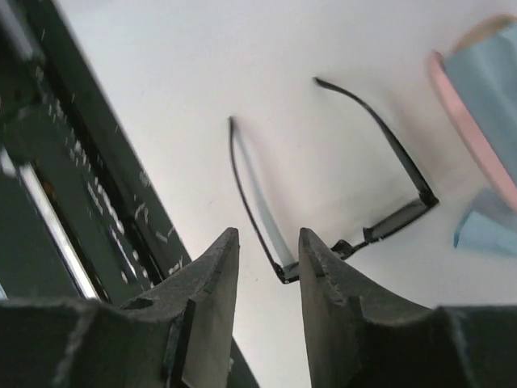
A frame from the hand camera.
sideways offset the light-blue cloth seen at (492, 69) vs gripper 7.7 inches to the right
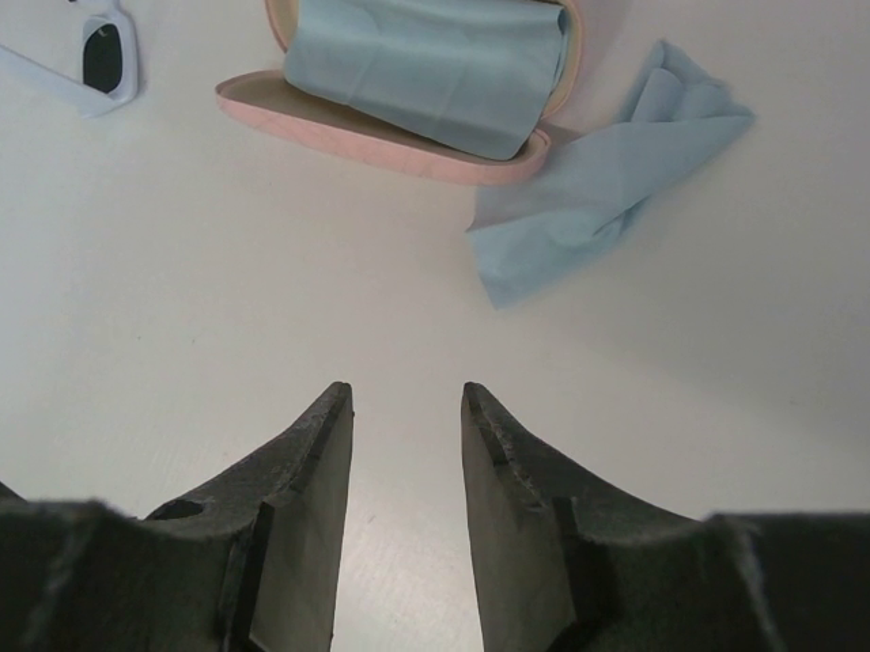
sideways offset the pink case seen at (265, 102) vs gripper 2.6 inches to the left
